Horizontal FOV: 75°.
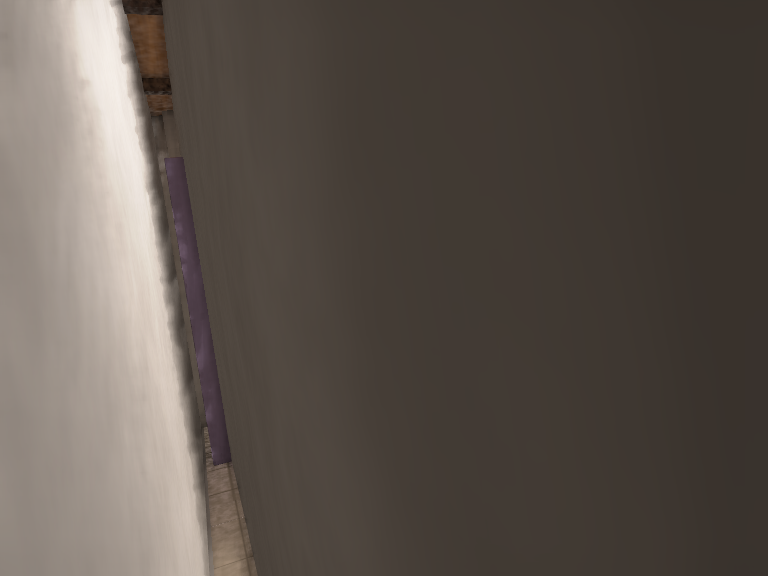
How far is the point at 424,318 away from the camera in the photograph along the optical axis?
17.8 centimetres

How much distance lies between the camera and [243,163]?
0.574m

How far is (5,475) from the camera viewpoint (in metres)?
0.310

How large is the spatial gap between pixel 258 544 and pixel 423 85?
1.835 metres

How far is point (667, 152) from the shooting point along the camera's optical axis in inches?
3.21

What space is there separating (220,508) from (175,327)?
1.108m

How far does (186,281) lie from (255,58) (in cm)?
348.4

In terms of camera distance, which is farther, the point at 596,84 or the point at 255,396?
the point at 255,396

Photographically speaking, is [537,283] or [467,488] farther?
[467,488]

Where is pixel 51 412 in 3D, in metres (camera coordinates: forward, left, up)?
(0.417, 0.279, -0.104)

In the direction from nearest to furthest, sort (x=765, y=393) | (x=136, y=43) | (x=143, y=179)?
(x=765, y=393) < (x=143, y=179) < (x=136, y=43)

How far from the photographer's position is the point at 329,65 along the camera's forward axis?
0.235 metres

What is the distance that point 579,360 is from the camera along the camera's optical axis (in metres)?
0.108

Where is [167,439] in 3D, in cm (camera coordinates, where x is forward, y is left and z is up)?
(134.9, 58.7, -41.0)

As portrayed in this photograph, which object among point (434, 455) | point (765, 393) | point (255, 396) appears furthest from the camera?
point (255, 396)

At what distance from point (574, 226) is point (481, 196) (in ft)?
0.115

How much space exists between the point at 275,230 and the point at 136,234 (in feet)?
3.745

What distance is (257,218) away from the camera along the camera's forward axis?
0.535 m

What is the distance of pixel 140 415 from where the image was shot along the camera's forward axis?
922 mm

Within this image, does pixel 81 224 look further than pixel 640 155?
Yes

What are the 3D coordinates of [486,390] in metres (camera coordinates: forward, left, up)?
(0.146, -0.030, -0.030)

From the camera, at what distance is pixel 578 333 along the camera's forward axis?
0.107m

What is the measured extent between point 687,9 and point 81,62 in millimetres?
1074
